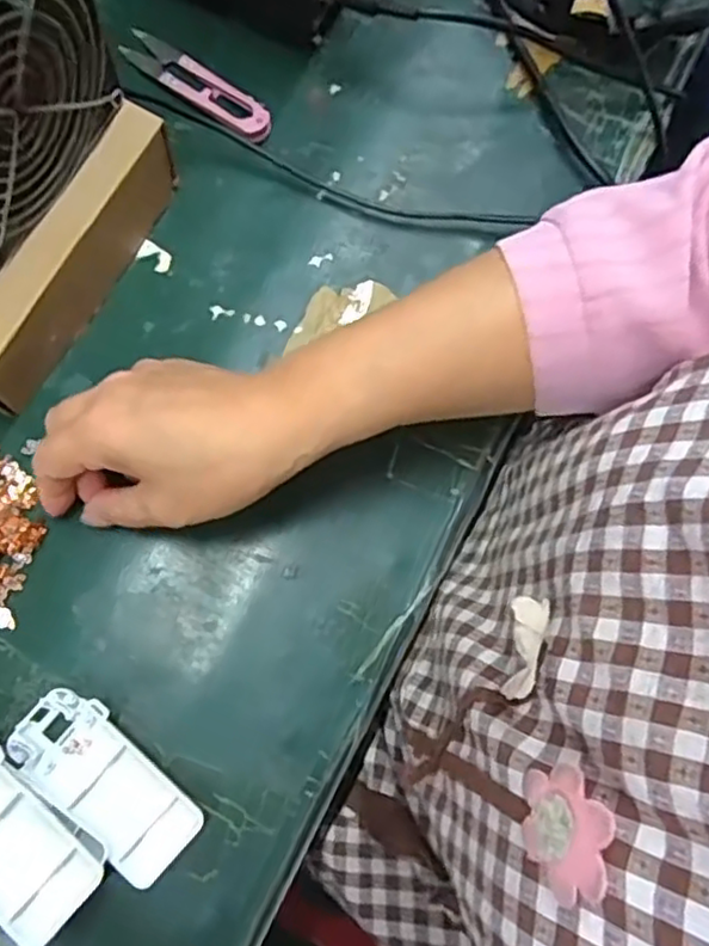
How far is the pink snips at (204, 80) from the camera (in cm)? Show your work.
Edge pixels: (120, 45), (265, 140)
Actual size: about 10.1 cm
Size in pixels = sqrt((265 - 120)^2 + (140 - 45)^2) = 173 px
Focal length: about 750 px
Distance from the camera = focal length * actual size / size in pixels = 750 * 10.1 / 173 = 43.8 cm
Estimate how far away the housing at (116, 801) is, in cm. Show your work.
Edge pixels: (31, 709), (178, 857)
Actual size: about 9.8 cm
Size in pixels = sqrt((178 - 31)^2 + (857 - 709)^2) = 209 px
Distance from the camera = focal length * actual size / size in pixels = 750 * 9.8 / 209 = 35.2 cm
